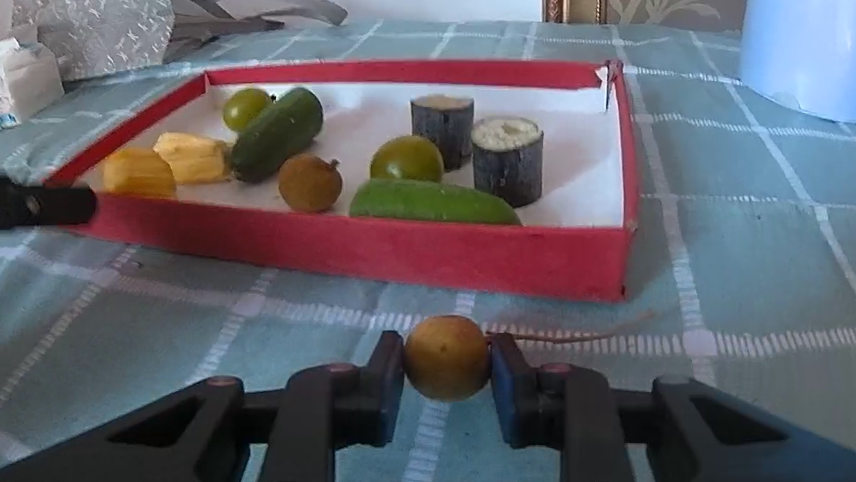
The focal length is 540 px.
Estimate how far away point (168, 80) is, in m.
0.515
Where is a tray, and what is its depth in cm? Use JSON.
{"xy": [568, 248], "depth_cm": 18.9}
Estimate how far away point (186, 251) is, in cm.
24.5
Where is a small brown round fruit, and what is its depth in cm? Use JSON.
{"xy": [447, 353], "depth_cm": 12.9}
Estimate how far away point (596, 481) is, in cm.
6.0
